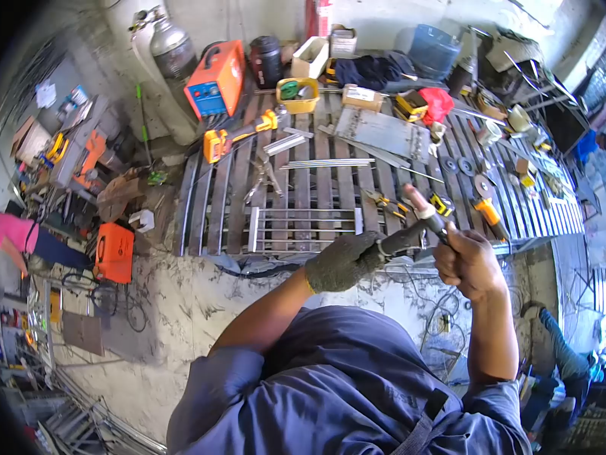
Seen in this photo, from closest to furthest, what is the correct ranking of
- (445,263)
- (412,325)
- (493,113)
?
(445,263), (493,113), (412,325)

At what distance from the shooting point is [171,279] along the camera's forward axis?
1.60 meters

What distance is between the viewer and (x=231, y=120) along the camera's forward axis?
0.89m

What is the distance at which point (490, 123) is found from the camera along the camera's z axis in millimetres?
778

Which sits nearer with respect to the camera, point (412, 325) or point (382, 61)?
point (382, 61)

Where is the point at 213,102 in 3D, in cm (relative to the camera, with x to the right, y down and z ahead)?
(-38.0, -51.4, 81.3)

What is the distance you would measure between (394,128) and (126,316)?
2.39 metres

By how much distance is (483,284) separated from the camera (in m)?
0.24

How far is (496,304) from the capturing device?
241 millimetres

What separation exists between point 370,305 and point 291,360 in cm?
128.0

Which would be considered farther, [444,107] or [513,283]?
[513,283]

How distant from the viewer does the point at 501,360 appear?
0.784 ft

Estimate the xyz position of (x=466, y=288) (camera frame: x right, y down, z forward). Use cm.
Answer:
(24.7, 9.3, 28.3)

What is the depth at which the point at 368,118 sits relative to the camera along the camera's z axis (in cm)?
86.7

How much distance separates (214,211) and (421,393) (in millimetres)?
791

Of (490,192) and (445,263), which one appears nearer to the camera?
(445,263)

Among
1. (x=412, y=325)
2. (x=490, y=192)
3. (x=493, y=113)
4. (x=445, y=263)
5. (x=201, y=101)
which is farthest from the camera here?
(x=412, y=325)

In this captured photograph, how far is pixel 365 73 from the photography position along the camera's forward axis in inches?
35.65

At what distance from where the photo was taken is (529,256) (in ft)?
4.55

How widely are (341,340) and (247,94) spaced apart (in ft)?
3.50

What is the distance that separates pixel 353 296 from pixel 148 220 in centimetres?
164.3

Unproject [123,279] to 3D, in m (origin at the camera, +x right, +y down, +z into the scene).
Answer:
(-1.571, 0.430, 1.535)

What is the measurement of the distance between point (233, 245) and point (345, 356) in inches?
21.15
